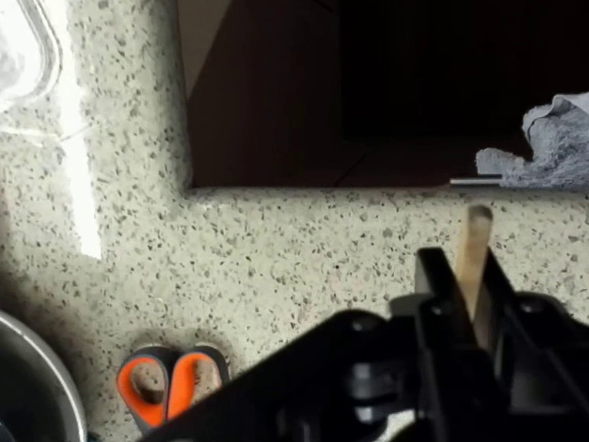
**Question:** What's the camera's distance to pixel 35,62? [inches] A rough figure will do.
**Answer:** 14 in

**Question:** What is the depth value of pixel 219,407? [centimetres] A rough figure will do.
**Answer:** 10 cm

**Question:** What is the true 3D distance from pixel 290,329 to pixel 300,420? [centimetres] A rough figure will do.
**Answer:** 25 cm

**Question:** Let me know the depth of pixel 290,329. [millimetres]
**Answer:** 348 mm

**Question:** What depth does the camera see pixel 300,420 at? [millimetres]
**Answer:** 98 mm

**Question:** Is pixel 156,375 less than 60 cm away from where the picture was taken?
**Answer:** Yes

